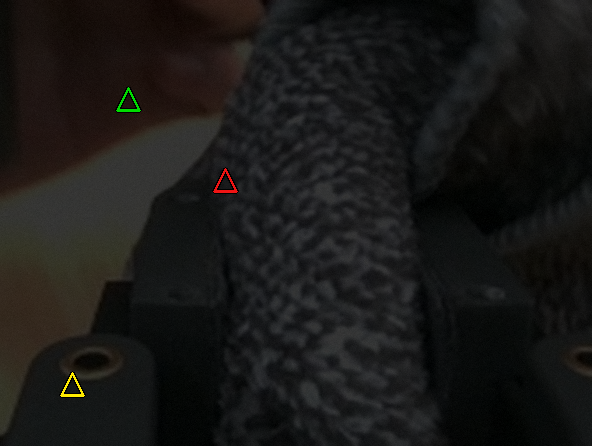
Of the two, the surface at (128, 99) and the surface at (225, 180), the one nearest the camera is the surface at (225, 180).
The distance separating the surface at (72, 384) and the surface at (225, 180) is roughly 3.1 centimetres.
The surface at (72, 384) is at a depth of 6.7 centimetres.
